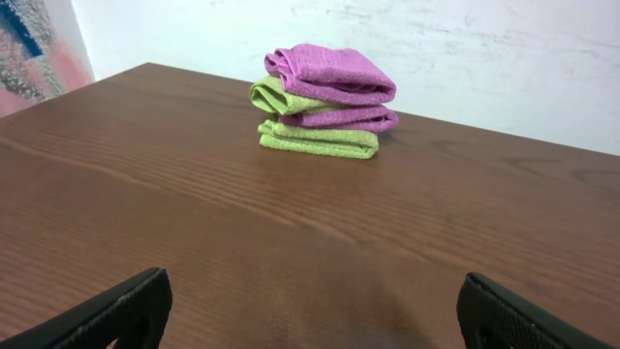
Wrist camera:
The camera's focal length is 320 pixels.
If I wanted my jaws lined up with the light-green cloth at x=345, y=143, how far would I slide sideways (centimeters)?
4.4 centimeters right
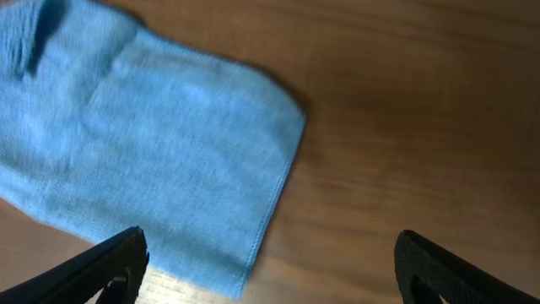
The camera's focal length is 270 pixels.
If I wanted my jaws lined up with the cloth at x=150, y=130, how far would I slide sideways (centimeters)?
8.9 centimeters left
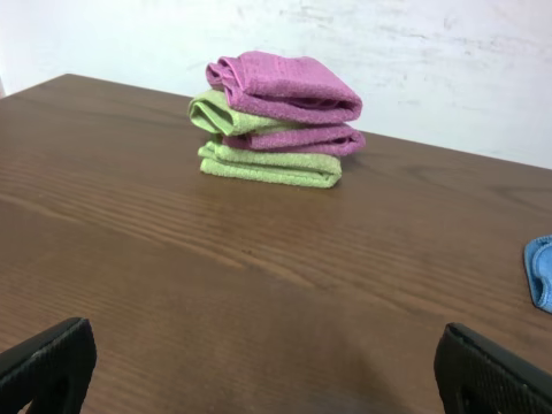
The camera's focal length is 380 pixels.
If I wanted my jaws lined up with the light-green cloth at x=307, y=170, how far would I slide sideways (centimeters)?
5.0 centimeters right
